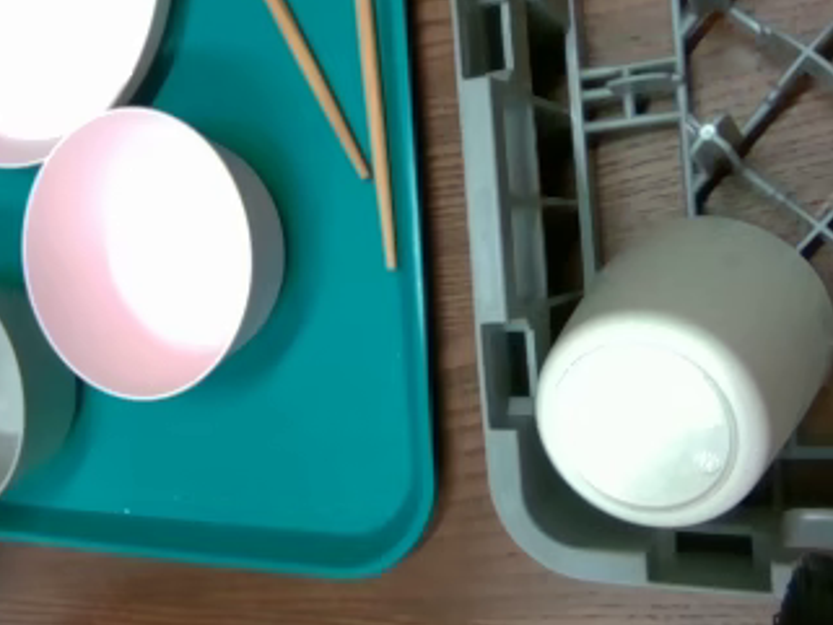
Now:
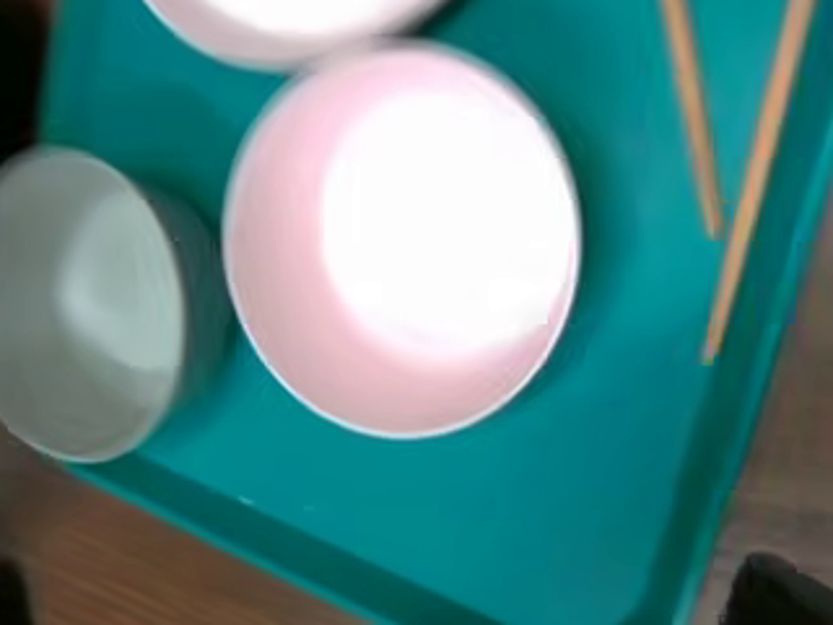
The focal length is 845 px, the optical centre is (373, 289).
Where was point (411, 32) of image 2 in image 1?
[120, 104]
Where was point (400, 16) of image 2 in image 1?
[117, 98]
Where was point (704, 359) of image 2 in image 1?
[389, 269]
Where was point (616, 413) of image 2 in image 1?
[348, 334]
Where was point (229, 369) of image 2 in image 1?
[86, 412]
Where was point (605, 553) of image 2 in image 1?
[377, 446]
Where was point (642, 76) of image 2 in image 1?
[286, 84]
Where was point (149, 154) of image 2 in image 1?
out of view
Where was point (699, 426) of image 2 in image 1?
[402, 321]
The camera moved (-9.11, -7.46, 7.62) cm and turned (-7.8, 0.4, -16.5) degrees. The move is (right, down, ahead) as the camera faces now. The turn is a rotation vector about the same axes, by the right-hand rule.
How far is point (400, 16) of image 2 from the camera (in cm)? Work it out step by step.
Same point in image 1: (117, 98)
Lens distortion: small
Without the rotation = (117, 98) rotated by (7.8, -0.4, 16.5) degrees = (183, -97)
Shift in x = 183 - 400 = -217 px
Pixels from centre = 183 - 373 = -190 px
Depth = (focal length × move right - pixels from centre × move ahead) / shift = (845 × (-9.11) - (-190) × 7.62) / (-217) = (-7697.95 - (-1447.8)) / (-217) = -6250.15 / (-217) = 28.8 cm
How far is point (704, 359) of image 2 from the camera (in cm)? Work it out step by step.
Same point in image 1: (389, 269)
Lens distortion: small
Without the rotation = (389, 269) rotated by (7.8, -0.4, 16.5) degrees = (405, 159)
Shift in x = 405 - 704 = -299 px
Pixels from centre = 405 - 373 = 32 px
Depth = (focal length × move right - pixels from centre × move ahead) / shift = (845 × (-9.11) - 32 × 7.62) / (-299) = (-7697.95 - 243.84) / (-299) = -7941.79 / (-299) = 26.6 cm
